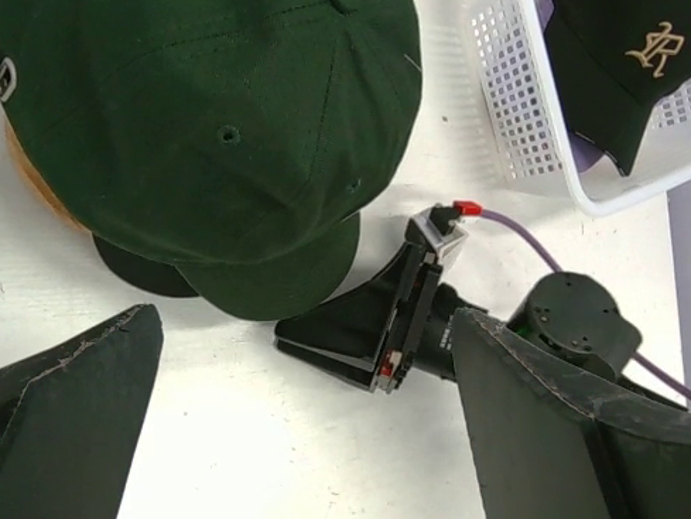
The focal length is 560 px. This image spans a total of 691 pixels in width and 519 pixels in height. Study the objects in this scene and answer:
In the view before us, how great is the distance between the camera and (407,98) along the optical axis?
0.24m

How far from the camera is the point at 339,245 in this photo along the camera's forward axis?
13.64 inches

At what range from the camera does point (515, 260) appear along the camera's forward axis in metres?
0.59

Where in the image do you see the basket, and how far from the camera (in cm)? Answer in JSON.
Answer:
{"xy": [517, 112], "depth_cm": 52.9}

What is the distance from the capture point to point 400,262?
1.373ft

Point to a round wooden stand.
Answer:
[31,183]

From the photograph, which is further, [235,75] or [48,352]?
[235,75]

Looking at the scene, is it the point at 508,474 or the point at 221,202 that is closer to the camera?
the point at 508,474

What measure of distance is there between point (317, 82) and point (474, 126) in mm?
405

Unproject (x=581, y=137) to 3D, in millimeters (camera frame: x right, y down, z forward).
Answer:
(236, -122, 562)

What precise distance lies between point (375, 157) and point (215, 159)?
70 mm

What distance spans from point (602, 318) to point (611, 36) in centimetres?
33.6

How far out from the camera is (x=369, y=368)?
398 mm

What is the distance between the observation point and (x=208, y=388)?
408mm

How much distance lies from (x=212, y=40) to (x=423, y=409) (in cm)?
41.2

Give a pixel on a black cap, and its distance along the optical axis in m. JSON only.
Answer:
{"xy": [144, 277], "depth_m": 0.375}

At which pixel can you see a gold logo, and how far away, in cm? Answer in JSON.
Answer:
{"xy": [659, 47], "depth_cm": 53.2}

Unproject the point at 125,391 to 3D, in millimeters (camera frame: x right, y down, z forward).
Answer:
(-50, 30, 123)

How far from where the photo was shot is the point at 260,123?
0.19 meters

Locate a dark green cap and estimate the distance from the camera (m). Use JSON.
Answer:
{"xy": [202, 84], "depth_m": 0.178}

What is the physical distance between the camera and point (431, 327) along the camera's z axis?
0.40m

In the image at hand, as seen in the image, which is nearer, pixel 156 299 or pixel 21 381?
pixel 21 381
